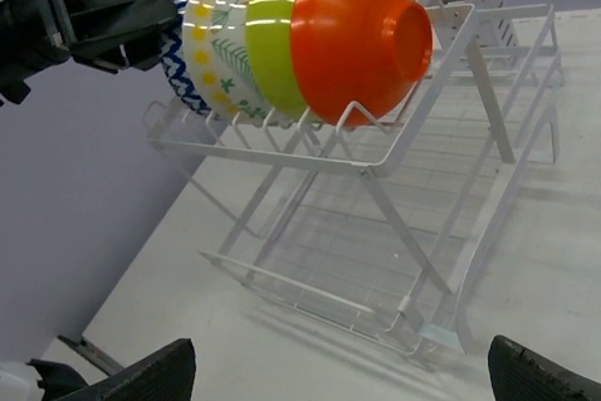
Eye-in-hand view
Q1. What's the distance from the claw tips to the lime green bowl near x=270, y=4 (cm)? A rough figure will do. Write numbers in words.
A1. Twenty-six centimetres

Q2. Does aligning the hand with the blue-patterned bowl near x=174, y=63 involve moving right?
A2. No

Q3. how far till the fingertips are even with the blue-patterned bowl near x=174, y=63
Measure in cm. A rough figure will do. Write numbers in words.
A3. Thirty centimetres

